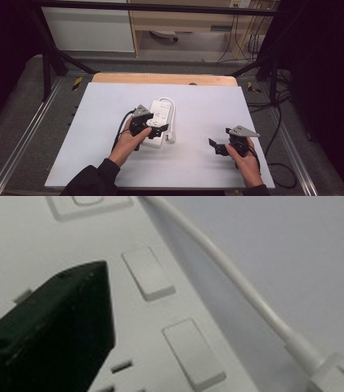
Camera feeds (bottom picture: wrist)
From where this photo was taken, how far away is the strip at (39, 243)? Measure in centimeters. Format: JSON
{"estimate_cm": 18.5}
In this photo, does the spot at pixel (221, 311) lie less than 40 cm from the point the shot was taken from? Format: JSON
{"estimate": true}
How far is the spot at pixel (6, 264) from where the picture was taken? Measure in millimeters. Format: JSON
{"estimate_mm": 177}
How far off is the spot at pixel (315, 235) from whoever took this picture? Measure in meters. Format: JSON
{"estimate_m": 0.244}
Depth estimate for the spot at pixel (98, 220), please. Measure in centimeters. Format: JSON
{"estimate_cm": 19.8}
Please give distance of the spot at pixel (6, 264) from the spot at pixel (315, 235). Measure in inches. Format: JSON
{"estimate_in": 7.0}
